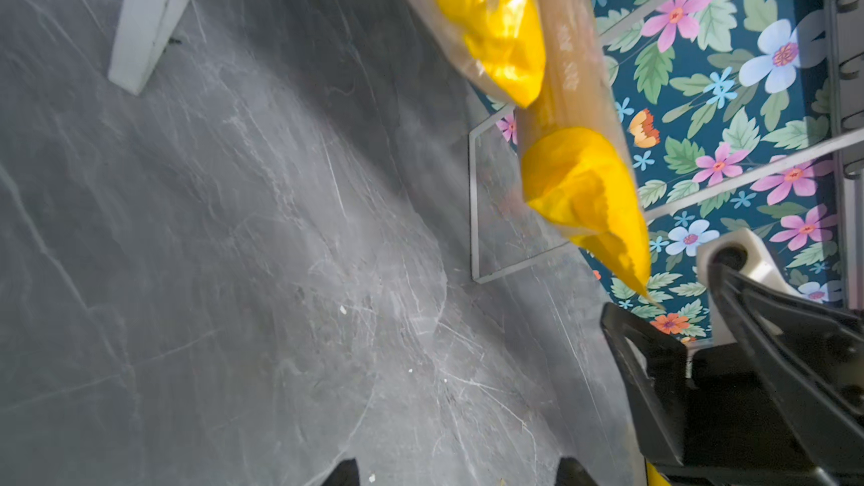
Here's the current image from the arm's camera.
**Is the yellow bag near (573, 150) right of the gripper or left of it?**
right

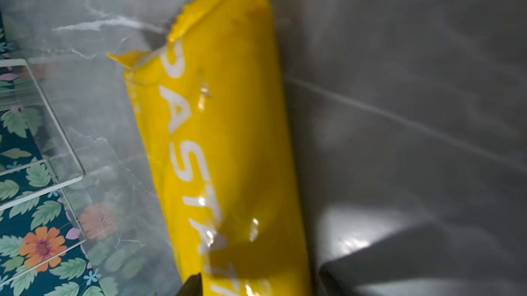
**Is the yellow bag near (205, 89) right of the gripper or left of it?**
left

